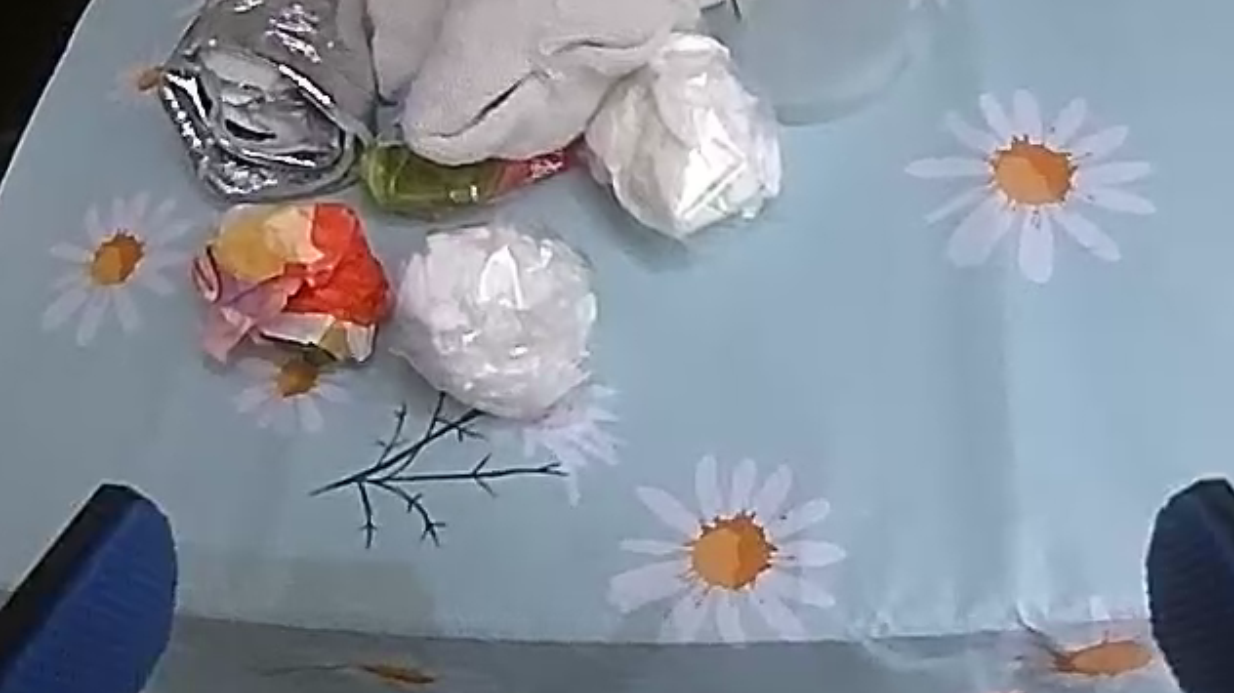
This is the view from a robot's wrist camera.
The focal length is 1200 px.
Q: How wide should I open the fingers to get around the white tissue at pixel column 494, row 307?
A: 5.0 cm.
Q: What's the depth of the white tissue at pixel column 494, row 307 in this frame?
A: 27.8 cm.
